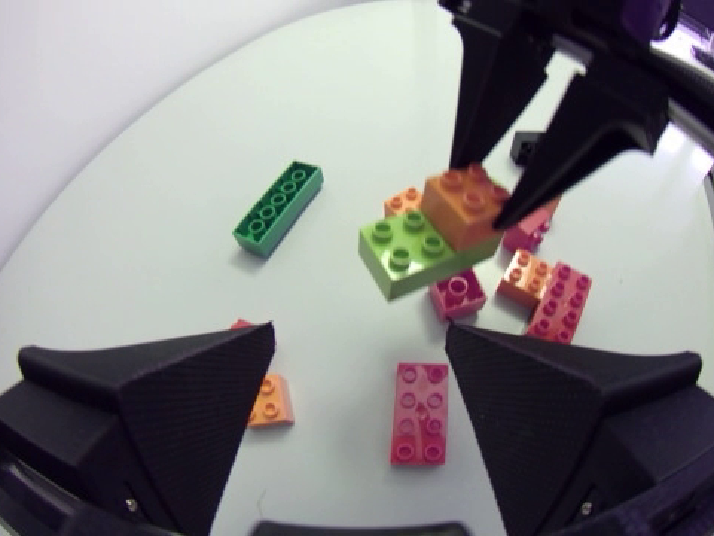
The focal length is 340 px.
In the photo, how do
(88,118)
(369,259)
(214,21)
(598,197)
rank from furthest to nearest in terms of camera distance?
1. (214,21)
2. (88,118)
3. (598,197)
4. (369,259)

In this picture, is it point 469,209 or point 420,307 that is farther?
point 420,307

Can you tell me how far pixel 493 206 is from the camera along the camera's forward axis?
5.23 inches

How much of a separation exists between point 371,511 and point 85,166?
2.106 ft

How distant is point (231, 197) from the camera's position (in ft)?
1.053

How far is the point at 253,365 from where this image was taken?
10.6 centimetres

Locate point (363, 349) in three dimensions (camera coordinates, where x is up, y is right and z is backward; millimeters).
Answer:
(-55, 5, -227)

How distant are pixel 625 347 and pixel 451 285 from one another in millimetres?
154

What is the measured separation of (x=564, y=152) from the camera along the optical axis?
0.312 ft

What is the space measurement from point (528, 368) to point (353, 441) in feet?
0.520

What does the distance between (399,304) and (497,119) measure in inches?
5.74

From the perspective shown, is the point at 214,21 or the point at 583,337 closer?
the point at 583,337

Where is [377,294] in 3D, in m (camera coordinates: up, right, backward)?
(-0.019, 0.015, -0.248)

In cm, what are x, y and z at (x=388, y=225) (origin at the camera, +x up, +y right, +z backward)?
(1.8, 1.4, -14.6)

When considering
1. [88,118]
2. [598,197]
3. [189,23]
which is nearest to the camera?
[598,197]

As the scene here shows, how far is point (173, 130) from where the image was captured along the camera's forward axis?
1.379ft

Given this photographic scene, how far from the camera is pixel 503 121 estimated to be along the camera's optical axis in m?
0.137

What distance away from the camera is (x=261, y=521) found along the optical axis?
0.164m

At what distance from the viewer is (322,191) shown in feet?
1.016

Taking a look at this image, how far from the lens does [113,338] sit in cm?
24.8

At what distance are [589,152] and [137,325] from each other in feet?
1.093

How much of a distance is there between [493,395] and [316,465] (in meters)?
0.151

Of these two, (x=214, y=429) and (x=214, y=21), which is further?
(x=214, y=21)
